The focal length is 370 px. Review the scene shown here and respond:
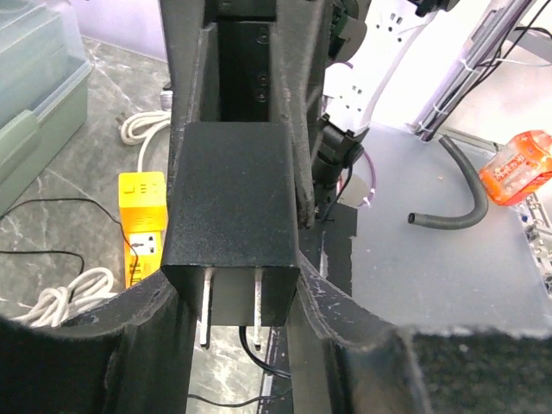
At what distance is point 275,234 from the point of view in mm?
84

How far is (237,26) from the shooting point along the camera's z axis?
0.15 m

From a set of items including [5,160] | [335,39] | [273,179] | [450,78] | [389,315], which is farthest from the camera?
[450,78]

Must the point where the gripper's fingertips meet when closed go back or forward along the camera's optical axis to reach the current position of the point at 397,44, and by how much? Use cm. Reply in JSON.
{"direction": "forward", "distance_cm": 34.4}

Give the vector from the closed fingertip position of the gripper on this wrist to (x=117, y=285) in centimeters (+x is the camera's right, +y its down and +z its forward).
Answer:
(-20.0, 8.7, 34.0)

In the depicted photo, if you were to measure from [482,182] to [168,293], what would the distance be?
887 mm

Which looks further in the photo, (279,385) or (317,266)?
(317,266)

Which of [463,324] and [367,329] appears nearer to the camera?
[367,329]

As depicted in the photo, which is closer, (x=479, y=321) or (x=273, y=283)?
(x=273, y=283)

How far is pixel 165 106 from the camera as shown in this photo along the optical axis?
0.74 meters

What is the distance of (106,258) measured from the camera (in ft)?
1.67

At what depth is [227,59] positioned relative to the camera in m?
0.16

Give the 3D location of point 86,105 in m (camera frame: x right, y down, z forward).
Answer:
(-0.330, -0.176, 0.631)

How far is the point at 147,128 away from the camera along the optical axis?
668 millimetres

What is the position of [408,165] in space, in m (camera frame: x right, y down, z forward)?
(0.290, -0.091, 0.831)

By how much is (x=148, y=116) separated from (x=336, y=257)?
0.41 m

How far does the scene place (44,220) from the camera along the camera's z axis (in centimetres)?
51.7

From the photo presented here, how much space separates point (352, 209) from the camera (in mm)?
705

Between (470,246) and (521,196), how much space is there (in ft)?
0.62

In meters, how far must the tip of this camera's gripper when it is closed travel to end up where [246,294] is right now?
0.05

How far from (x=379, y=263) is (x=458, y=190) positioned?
1.050 feet

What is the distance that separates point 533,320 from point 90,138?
2.715 feet

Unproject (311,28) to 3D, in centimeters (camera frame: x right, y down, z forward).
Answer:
(1.2, -6.0, 12.5)

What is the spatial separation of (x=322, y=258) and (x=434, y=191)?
0.34m

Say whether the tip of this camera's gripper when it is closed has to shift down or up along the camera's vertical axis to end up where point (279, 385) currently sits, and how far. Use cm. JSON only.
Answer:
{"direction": "down", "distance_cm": 20.8}

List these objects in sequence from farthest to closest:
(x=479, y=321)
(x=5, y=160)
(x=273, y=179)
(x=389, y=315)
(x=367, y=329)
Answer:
(x=479, y=321) → (x=389, y=315) → (x=5, y=160) → (x=273, y=179) → (x=367, y=329)

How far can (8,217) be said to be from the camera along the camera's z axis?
1.652 ft
